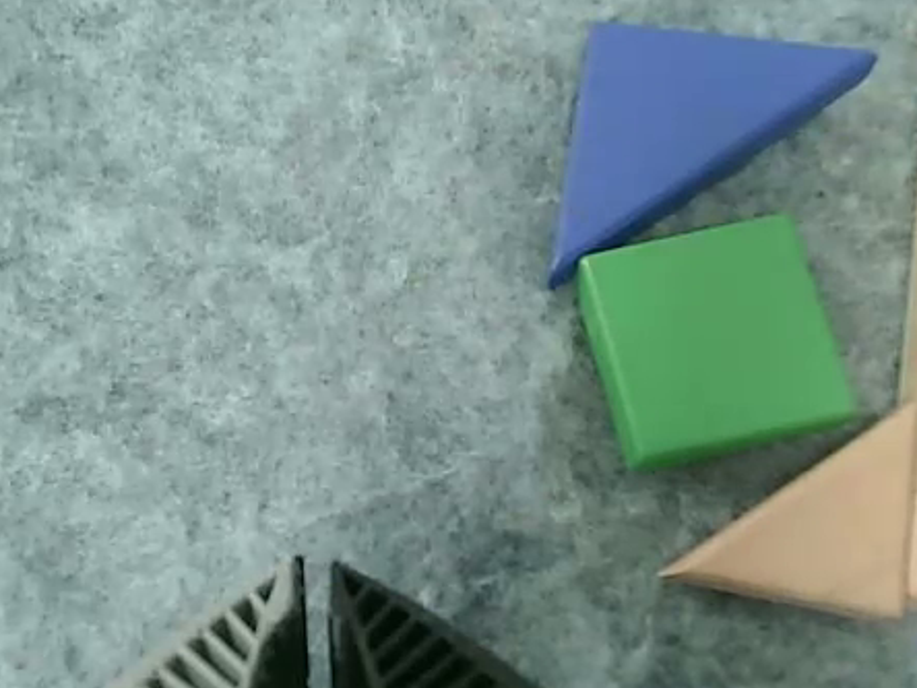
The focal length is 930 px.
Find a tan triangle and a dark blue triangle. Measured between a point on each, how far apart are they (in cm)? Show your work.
Tan triangle: at (820, 540), depth ≈ 13.9 cm
Dark blue triangle: at (686, 120), depth ≈ 15.5 cm
Difference in the image plane ≈ 7.0 cm
Depth difference = 15.5 - 13.9 = 1.6 cm
Distance = sqrt(difference in the image plane^2 + depth difference^2) = sqrt(7.0^2 + 1.6^2) = 7.2 cm
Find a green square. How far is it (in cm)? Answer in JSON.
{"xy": [715, 341], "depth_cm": 14.6}
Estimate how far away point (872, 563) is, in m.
0.138
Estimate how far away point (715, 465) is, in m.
0.152
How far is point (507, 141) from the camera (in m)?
0.166
